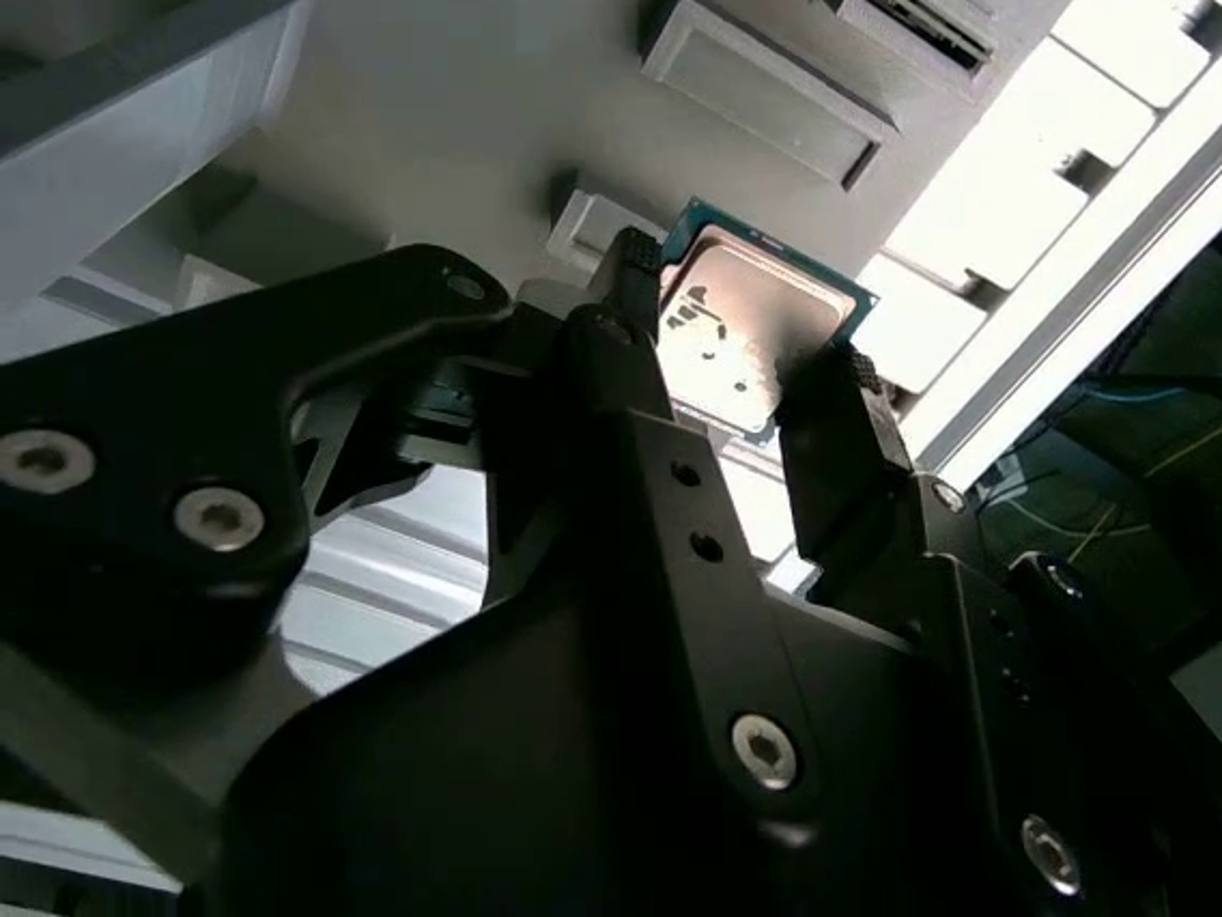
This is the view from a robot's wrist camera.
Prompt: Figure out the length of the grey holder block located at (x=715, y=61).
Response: 55 millimetres

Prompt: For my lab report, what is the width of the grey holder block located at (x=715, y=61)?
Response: 18 millimetres

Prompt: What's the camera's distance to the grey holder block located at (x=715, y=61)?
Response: 181 millimetres

